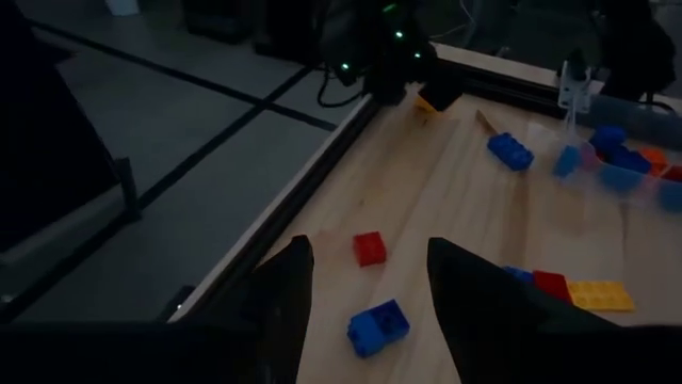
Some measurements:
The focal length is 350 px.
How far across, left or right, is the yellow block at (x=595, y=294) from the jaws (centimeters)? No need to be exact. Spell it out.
Right: twenty-six centimetres
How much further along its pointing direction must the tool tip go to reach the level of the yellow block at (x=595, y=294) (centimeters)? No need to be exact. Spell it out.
Twenty-one centimetres
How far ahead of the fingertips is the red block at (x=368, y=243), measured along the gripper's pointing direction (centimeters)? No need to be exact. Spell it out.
Twenty-six centimetres
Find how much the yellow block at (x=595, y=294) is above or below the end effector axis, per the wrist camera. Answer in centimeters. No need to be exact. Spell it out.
Down: seventeen centimetres
